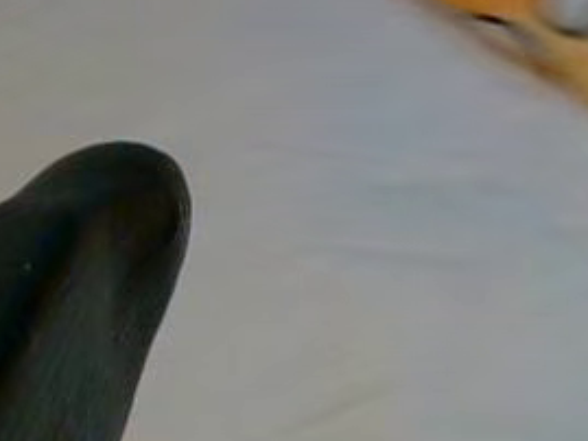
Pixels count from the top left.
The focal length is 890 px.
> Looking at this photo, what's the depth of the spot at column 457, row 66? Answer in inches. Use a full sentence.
In this image, the depth of the spot at column 457, row 66 is roughly 23.2 inches.
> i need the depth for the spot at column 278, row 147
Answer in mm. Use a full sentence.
The camera is separated from the spot at column 278, row 147 by 570 millimetres.
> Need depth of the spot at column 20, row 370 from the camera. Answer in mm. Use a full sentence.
The camera is separated from the spot at column 20, row 370 by 68 millimetres.
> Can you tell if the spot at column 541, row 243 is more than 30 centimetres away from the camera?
Yes.
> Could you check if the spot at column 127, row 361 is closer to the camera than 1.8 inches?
No.
